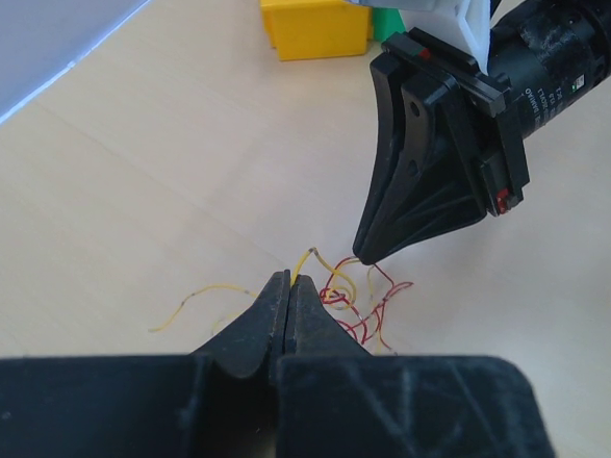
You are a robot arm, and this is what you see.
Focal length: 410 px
[request] Which has the larger depth value, the point at (332, 160) or the red-and-yellow knot at pixel (354, 295)?
[reply] the point at (332, 160)
[request] Which has the larger depth value, the point at (544, 37) or the point at (561, 123)?
[reply] the point at (561, 123)
[request] Which has the larger depth value, the point at (364, 16) or the point at (209, 44)?
[reply] the point at (209, 44)
[request] Which has the larger depth value, the point at (509, 15) or the point at (21, 249)?
[reply] the point at (21, 249)
